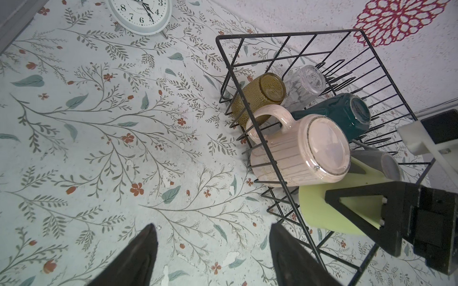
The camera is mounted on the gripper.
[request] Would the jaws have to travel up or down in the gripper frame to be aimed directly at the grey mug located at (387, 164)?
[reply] It's down in the gripper's frame.
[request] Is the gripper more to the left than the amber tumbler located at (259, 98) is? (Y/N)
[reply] Y
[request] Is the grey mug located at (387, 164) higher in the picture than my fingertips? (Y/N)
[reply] Y.
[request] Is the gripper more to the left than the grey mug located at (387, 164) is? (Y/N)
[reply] Y
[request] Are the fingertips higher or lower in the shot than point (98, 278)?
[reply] In the shot, the fingertips appear higher than point (98, 278).
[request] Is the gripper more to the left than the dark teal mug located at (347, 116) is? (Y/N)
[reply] Y
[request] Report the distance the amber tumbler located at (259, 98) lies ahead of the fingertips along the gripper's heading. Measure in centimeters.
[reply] About 17.3 cm.
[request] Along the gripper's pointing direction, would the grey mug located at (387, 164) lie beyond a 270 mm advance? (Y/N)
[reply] N
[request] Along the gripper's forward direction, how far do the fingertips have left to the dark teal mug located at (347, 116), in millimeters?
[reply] About 166 mm, forward only.
